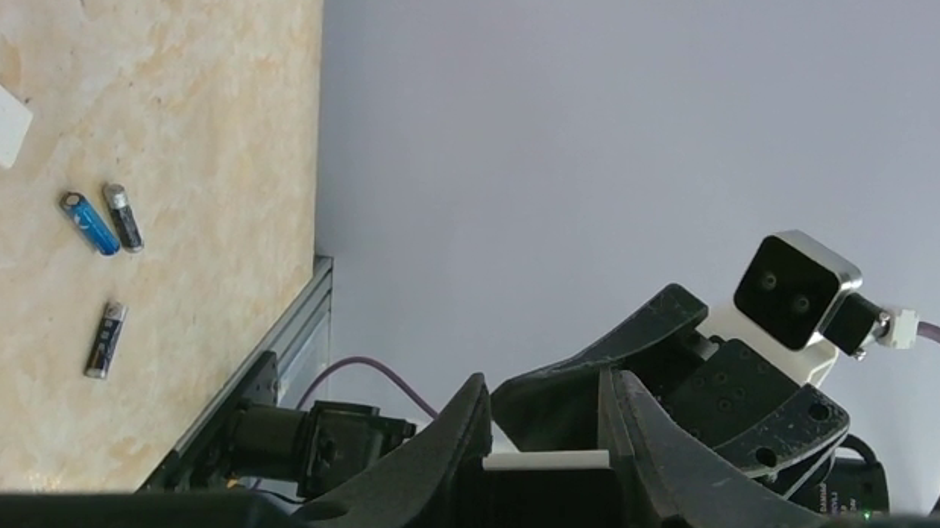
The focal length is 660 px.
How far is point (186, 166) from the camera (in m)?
0.430
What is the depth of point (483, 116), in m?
0.760
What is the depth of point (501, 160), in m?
0.782
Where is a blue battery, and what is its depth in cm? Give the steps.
Location: (76, 207)
Opposite edges: (65, 193), (115, 253)
Size in the image = sqrt((115 - 65)**2 + (253 - 193)**2) = 78 px
Actual size ~ 4.0 cm
Depth = focal length * actual size / size in the image = 660 * 4.0 / 78 = 33.8 cm
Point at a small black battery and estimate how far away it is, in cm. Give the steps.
Location: (111, 320)
Opposite edges: (94, 378), (117, 303)
Size in the image = sqrt((117 - 94)**2 + (378 - 303)**2) = 78 px
Actual size ~ 4.3 cm
Depth = focal length * actual size / size in the image = 660 * 4.3 / 78 = 36.4 cm
